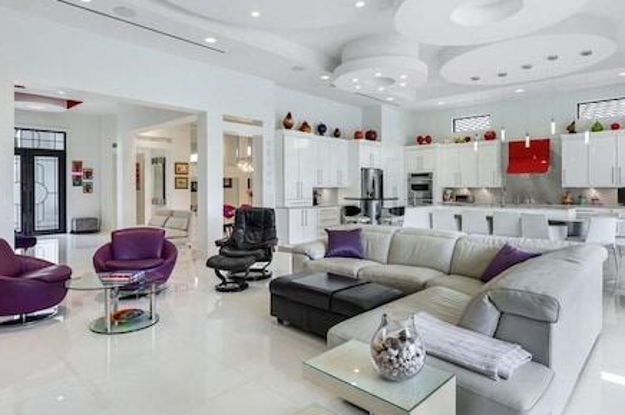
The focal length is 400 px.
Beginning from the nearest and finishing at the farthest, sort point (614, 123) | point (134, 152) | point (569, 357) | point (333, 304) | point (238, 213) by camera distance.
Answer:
point (569, 357) → point (333, 304) → point (238, 213) → point (614, 123) → point (134, 152)

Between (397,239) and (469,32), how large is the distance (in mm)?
2532

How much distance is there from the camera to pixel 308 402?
101 inches

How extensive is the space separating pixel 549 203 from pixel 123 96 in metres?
8.82

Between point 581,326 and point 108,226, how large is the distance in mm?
11449

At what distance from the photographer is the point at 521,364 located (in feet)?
6.67

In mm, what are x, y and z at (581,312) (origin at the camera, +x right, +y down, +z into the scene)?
(1808, 701, 2705)

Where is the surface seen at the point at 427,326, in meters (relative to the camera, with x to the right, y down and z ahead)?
(0.67, 0.69, 2.36)

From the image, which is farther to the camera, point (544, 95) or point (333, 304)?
point (544, 95)

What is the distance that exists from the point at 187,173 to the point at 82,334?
25.6 feet

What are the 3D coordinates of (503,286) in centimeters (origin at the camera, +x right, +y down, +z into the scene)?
(107, 44, 224)

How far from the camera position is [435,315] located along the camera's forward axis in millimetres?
2893

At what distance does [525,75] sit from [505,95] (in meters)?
2.34

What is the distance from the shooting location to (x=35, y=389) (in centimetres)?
274

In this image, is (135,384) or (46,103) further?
(46,103)

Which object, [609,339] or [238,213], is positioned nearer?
[609,339]

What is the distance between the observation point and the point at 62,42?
5149 millimetres

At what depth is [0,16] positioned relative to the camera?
4665 mm

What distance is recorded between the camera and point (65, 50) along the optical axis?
5178 mm

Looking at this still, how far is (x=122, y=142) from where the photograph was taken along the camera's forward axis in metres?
9.88

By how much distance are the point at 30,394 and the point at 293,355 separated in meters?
1.80

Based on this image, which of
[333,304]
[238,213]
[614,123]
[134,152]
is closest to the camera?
[333,304]

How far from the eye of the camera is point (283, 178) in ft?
27.1
